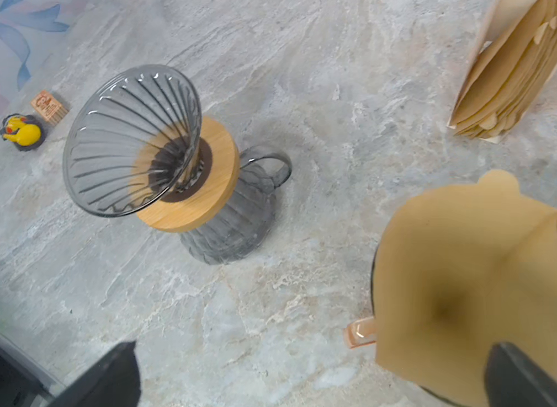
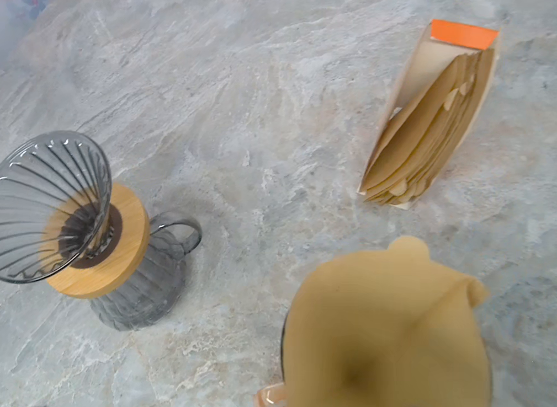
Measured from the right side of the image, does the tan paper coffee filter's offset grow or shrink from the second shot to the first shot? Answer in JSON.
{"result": "shrink"}
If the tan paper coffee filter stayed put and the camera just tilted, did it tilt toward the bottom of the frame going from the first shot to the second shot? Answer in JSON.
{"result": "no"}
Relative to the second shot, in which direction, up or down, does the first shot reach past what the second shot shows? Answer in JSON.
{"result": "down"}
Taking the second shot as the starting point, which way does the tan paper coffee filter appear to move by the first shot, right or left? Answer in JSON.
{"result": "right"}
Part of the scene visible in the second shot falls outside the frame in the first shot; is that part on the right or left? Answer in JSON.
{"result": "right"}
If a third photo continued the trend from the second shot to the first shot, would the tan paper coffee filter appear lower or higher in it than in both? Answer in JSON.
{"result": "higher"}
